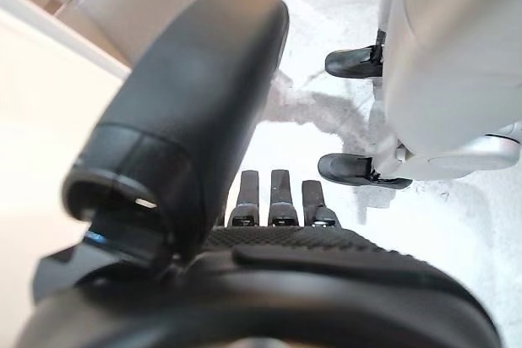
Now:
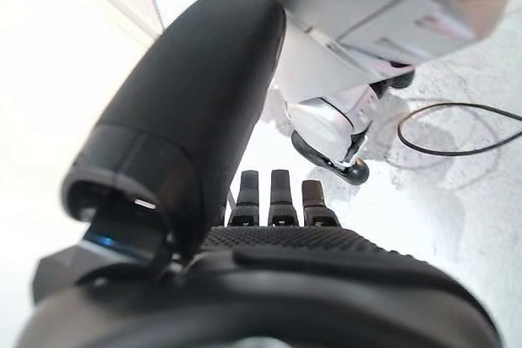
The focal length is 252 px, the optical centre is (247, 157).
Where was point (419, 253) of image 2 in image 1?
[512, 225]
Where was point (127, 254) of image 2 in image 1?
on the gripper
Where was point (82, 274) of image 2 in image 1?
on the gripper
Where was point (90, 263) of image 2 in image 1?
on the gripper
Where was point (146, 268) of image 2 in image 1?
on the gripper
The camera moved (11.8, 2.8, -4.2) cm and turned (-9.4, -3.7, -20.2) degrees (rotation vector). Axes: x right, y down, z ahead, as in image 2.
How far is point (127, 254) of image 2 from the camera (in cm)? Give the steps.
Match in image 1: it moves with the camera, so can't triangulate
Depth by eye ≈ 4.8 cm
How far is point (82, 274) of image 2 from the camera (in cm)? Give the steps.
Match in image 1: it moves with the camera, so can't triangulate
Depth by eye ≈ 4.7 cm
